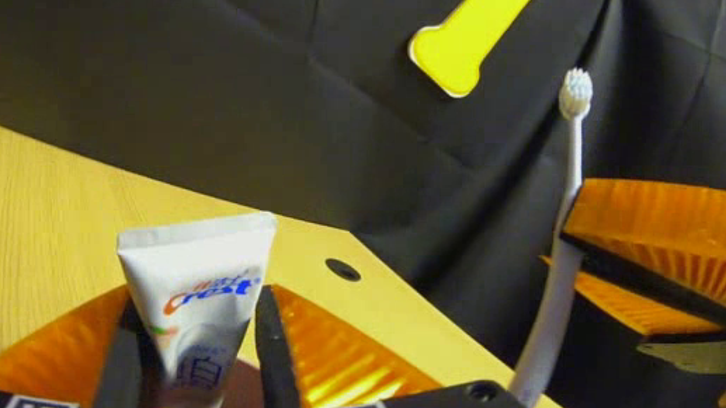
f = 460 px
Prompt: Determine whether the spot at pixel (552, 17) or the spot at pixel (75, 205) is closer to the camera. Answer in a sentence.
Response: In the comparison between the spot at pixel (552, 17) and the spot at pixel (75, 205), the closer to the camera is the spot at pixel (75, 205).

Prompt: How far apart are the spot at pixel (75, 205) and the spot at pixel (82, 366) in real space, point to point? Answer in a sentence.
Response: The distance from the spot at pixel (75, 205) to the spot at pixel (82, 366) is 31.1 centimeters.

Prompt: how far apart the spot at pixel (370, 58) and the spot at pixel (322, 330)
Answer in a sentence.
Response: Measured point to point, the spot at pixel (370, 58) and the spot at pixel (322, 330) are 45.0 centimeters apart.

